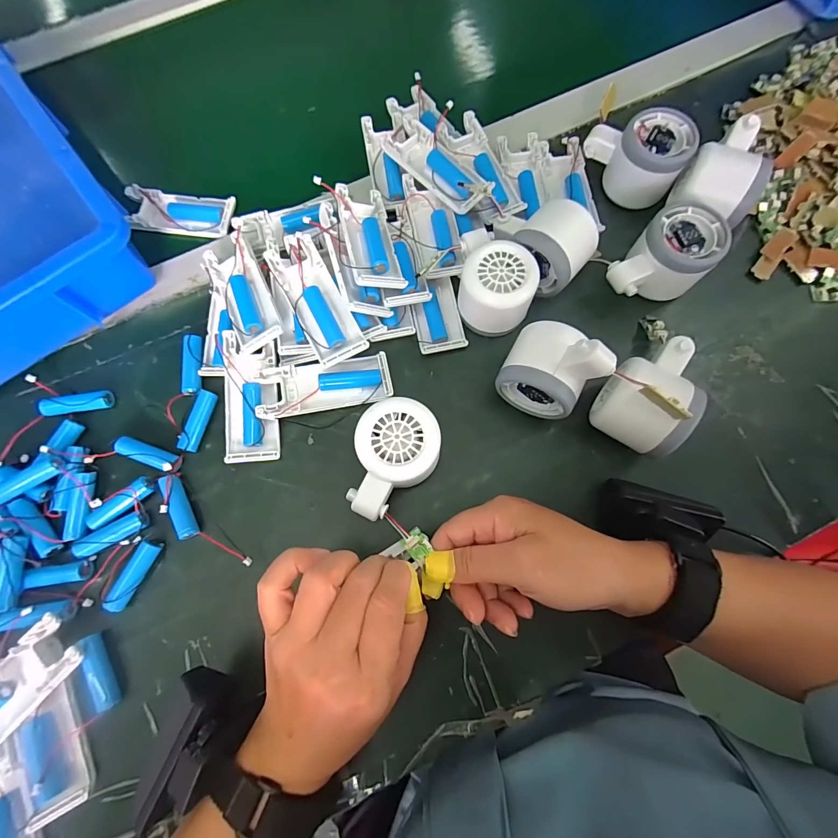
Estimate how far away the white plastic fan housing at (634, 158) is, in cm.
35.0
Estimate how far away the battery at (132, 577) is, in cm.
28.5
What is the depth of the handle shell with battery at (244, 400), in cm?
31.3
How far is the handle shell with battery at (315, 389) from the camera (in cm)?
31.6
